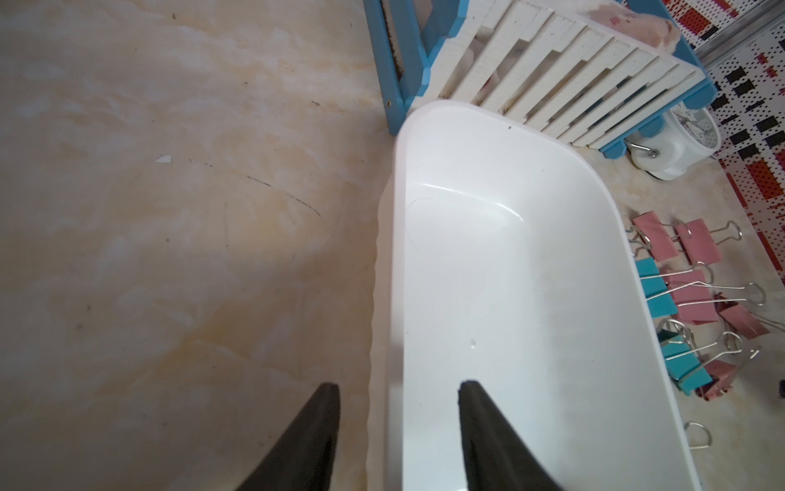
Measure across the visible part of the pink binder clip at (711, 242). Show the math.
Actual span ≈ 4.4 cm
Edge pixels: (707, 226), (716, 262)
Apparent span = √((716 − 707)² + (262 − 226)²) = 37 px
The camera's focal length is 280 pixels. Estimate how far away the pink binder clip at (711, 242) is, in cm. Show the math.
Depth = focal length × actual span ÷ apparent span = 280 × 4.4 ÷ 37 = 33.3 cm
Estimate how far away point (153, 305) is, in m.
0.129
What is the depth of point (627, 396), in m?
0.162
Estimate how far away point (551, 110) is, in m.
0.251
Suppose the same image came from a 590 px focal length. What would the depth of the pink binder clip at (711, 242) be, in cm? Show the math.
Depth = focal length × actual span ÷ apparent span = 590 × 4.4 ÷ 37 = 70.2 cm
